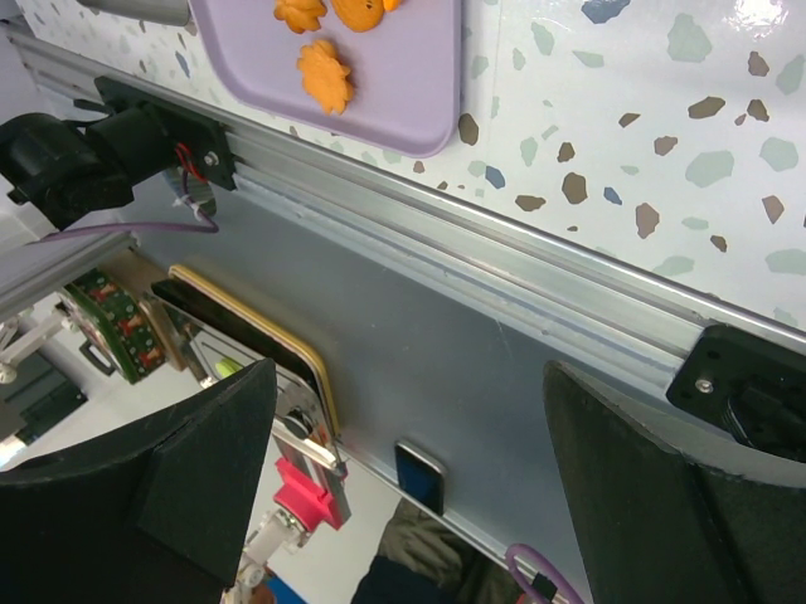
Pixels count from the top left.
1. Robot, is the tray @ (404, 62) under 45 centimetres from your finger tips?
yes
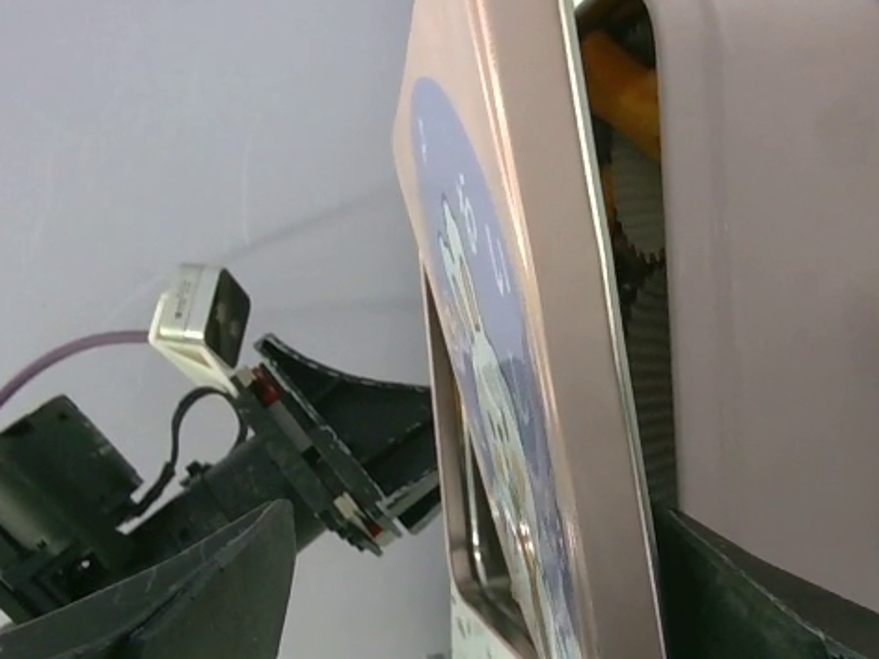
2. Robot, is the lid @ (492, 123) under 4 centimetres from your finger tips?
no
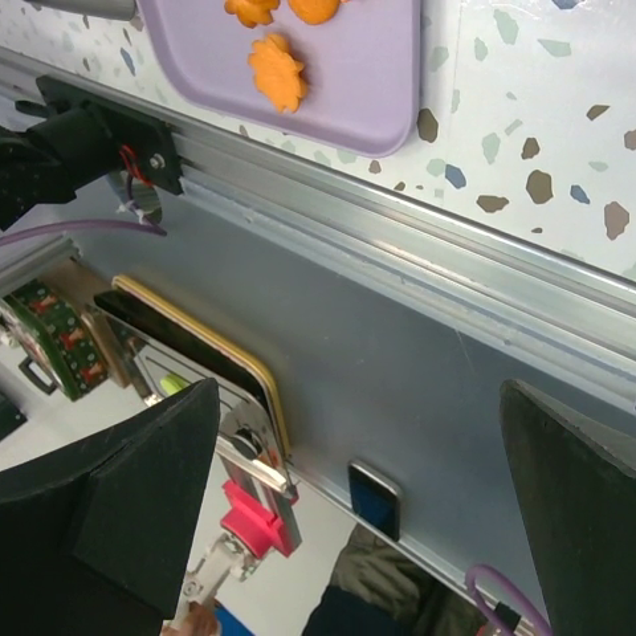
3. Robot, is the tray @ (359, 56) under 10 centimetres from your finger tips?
no
